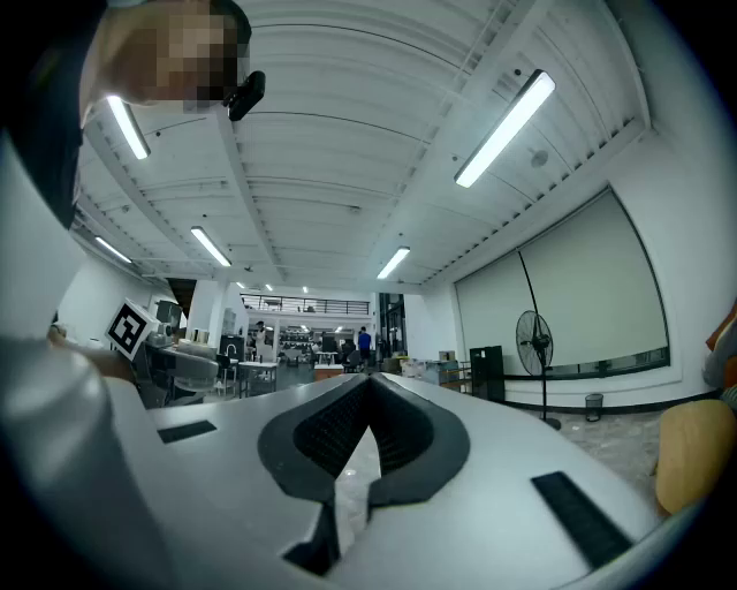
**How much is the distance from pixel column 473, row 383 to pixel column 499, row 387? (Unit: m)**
0.44 meters

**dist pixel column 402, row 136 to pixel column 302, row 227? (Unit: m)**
1.89 meters

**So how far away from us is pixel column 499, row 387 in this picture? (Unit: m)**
2.25 meters

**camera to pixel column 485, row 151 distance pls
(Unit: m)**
1.02 meters

